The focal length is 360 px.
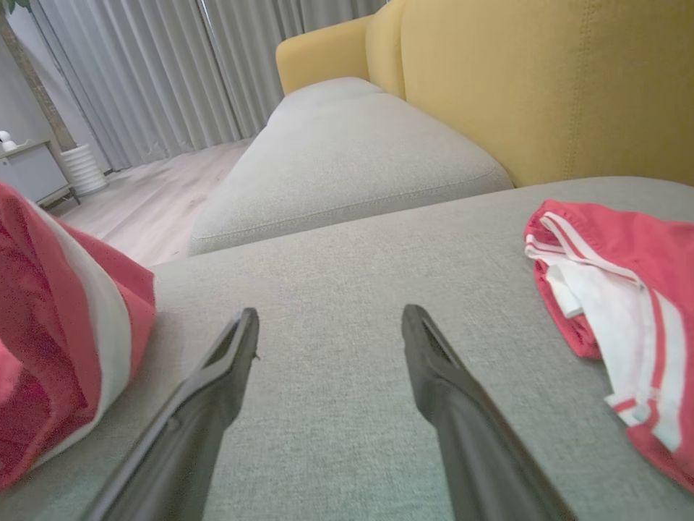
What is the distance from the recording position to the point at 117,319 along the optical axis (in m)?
0.197

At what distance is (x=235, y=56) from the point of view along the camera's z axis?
3237 millimetres

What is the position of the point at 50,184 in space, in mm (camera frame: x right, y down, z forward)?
(-2097, -541, 2400)

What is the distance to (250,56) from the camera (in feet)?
10.646

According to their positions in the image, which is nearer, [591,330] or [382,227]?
[591,330]

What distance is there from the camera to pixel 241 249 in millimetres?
416

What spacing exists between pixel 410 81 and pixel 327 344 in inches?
51.34

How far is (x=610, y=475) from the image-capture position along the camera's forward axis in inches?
5.46

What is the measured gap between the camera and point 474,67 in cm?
71.4

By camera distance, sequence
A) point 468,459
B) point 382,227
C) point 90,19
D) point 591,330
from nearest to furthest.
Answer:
point 468,459, point 591,330, point 382,227, point 90,19

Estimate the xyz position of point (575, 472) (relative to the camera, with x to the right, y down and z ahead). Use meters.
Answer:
(0.094, 0.087, 0.142)

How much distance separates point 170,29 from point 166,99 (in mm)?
573

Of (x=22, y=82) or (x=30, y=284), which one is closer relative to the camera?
(x=30, y=284)

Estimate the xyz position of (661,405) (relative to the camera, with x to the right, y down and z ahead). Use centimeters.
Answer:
(12.3, 5.6, 13.7)

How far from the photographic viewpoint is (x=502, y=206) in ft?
1.199

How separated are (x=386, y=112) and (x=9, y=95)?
124.88 inches

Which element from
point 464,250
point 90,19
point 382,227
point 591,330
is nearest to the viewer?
point 591,330

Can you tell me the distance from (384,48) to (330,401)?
1.749 metres

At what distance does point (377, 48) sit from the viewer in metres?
1.842

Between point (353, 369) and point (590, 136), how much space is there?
47.7 cm

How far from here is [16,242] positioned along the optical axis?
0.507 feet

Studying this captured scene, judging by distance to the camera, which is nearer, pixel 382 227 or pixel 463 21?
pixel 382 227

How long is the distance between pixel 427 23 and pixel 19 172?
2600 millimetres
